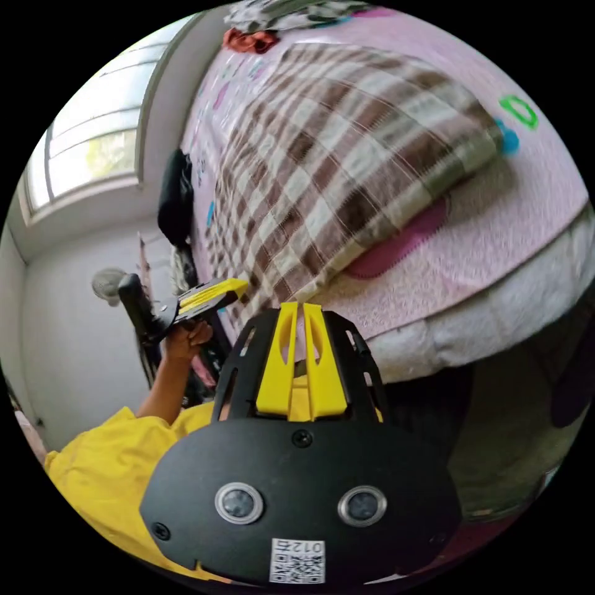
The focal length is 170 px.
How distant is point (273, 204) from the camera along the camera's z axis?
20.7 cm

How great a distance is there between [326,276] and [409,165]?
0.126 meters

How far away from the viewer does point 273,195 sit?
201 mm

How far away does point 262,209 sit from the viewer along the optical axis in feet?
0.751

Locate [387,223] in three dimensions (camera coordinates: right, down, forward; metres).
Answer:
(0.072, -0.064, 0.120)

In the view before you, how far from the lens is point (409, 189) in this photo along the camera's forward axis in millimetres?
93

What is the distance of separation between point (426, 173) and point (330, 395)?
0.483 ft

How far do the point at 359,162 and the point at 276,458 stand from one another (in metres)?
0.185

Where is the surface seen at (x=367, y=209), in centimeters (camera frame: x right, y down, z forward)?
(5.6, -7.5, 12.2)

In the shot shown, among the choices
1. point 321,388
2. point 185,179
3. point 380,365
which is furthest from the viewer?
point 185,179

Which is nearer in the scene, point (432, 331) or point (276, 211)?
point (432, 331)

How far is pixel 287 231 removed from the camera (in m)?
0.201

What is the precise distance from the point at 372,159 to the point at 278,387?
0.166 m

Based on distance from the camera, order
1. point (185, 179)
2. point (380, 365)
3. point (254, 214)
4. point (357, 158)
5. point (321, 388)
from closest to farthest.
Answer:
point (321, 388)
point (357, 158)
point (380, 365)
point (254, 214)
point (185, 179)

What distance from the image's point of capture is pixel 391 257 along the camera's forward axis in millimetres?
139

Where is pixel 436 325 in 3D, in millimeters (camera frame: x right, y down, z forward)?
(119, 20, 121)

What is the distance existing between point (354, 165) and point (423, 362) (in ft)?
0.621

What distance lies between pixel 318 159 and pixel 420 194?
104 millimetres

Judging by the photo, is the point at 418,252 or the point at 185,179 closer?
the point at 418,252

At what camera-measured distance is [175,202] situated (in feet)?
2.381

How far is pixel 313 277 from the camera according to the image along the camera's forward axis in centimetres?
19.0

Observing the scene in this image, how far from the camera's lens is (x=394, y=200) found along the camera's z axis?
0.105 metres

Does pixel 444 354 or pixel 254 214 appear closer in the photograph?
pixel 444 354
